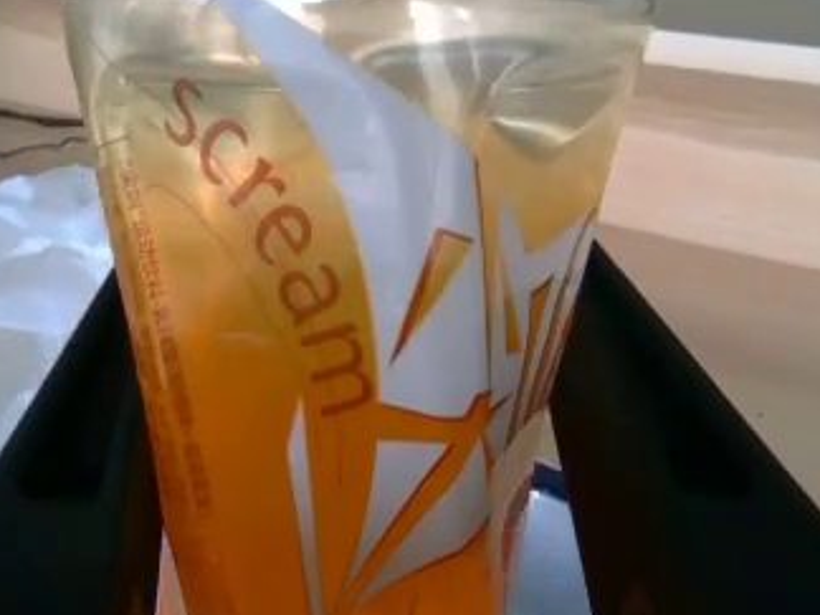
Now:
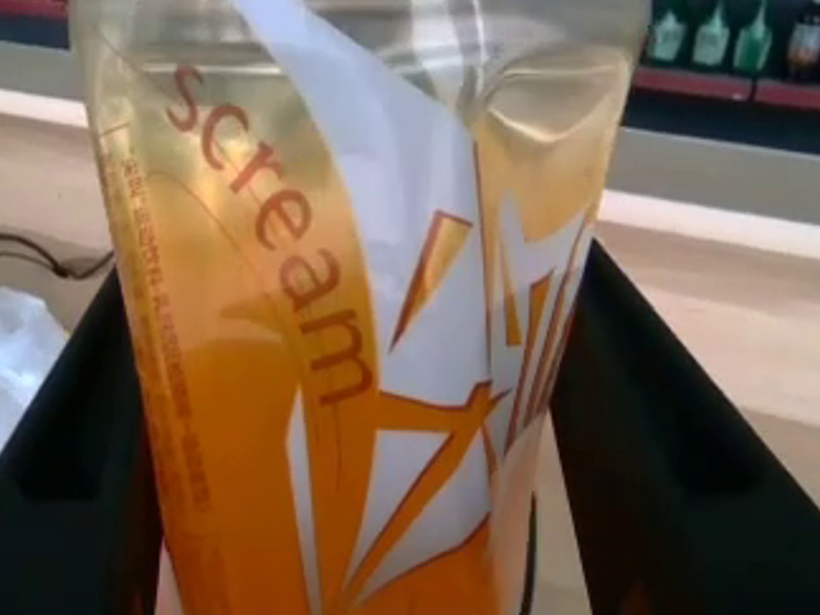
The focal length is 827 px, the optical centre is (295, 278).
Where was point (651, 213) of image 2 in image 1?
[759, 64]
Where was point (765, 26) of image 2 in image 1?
out of view
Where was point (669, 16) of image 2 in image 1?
out of view
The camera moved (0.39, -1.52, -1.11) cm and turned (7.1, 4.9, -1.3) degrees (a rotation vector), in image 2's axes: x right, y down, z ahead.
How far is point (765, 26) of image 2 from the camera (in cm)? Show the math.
In image 1: out of view, so can't triangulate
Estimated depth: about 164.8 cm
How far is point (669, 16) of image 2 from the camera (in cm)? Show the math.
In image 1: out of view, so can't triangulate
Estimated depth: about 172.1 cm
